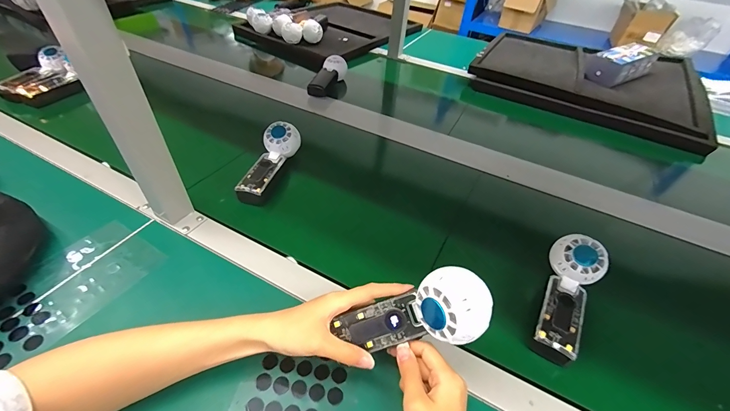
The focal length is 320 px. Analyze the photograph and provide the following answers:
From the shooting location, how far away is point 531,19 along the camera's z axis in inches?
91.08

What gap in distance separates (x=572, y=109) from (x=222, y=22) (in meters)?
1.303

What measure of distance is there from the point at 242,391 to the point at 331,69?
0.758 m

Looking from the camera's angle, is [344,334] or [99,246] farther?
[99,246]

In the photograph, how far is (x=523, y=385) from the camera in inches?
13.53

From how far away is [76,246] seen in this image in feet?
1.414

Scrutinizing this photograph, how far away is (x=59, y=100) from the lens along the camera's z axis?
2.355 ft

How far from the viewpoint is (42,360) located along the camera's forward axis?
0.275 m

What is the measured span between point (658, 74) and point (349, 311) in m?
1.091

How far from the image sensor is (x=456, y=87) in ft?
3.243

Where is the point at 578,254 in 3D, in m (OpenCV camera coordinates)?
(0.270, 0.062, 0.408)

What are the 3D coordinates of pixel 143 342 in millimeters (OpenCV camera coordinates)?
(-199, 123, 289)

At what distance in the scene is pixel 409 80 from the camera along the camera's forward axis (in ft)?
3.392

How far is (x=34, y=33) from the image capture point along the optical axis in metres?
1.115

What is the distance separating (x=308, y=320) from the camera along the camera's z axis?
306 millimetres

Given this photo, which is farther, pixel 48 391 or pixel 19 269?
pixel 19 269

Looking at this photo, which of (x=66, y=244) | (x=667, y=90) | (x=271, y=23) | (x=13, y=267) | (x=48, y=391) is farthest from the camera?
(x=271, y=23)

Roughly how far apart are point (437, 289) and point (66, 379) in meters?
0.317

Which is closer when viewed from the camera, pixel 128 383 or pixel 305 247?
pixel 128 383

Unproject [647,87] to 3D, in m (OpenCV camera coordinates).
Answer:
(0.745, -0.312, 0.850)

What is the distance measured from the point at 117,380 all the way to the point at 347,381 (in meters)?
0.207

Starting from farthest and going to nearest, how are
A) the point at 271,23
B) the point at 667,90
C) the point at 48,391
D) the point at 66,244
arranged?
the point at 271,23
the point at 667,90
the point at 66,244
the point at 48,391

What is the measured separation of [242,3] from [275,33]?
19.19 inches
